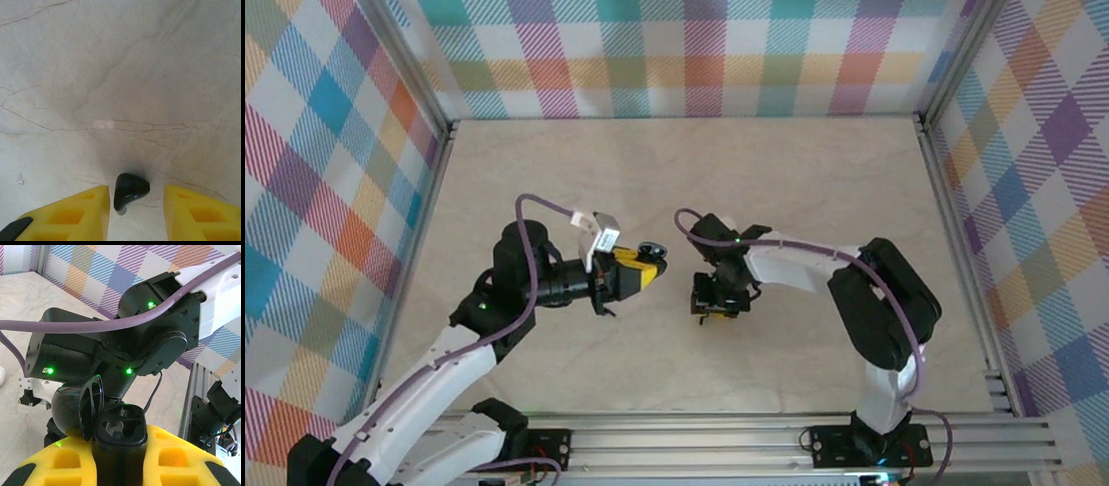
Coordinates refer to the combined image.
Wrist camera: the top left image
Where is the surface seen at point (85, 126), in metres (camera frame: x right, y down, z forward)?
(-0.016, 0.003, 0.094)

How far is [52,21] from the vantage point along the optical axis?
7.7 centimetres

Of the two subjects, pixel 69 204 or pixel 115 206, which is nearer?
pixel 69 204

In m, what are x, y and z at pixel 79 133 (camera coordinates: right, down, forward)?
(-0.019, 0.006, 0.097)

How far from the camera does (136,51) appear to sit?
0.071 m

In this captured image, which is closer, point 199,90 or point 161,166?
point 199,90

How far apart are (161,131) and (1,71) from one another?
0.080m

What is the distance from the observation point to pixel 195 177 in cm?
8.6

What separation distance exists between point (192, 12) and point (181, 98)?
29 millimetres

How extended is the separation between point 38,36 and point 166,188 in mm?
83

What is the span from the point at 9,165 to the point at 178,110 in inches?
4.44

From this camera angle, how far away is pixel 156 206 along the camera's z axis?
0.102 metres

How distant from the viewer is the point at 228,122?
71 mm

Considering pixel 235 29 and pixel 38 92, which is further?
pixel 38 92

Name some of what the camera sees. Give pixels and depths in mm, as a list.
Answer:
- counter (125, 75): 76 mm
- black earbud (130, 192): 89 mm

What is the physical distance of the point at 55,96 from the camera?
0.093 meters

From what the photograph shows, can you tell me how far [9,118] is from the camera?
0.109 meters

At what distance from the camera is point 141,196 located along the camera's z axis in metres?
0.090
